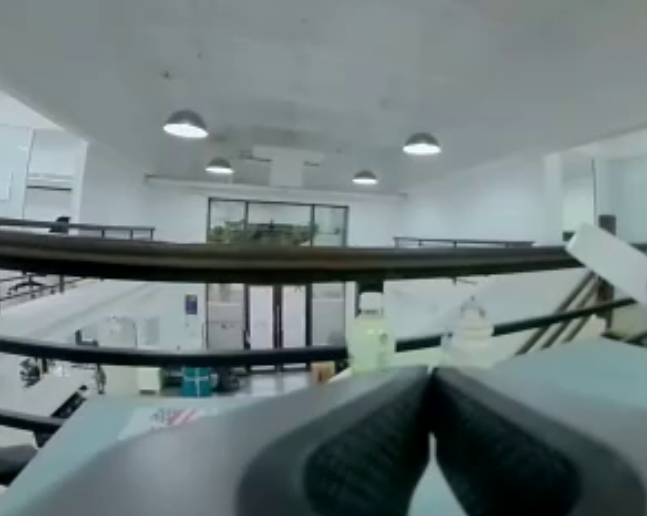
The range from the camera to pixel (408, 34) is 3.3 m.
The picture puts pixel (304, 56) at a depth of 4.1 m.
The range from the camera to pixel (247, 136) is 6.6 m.
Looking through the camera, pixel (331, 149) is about 6.9 m away.
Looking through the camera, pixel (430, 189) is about 6.4 m away.
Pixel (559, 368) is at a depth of 0.6 m.
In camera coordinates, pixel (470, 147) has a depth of 5.0 m.
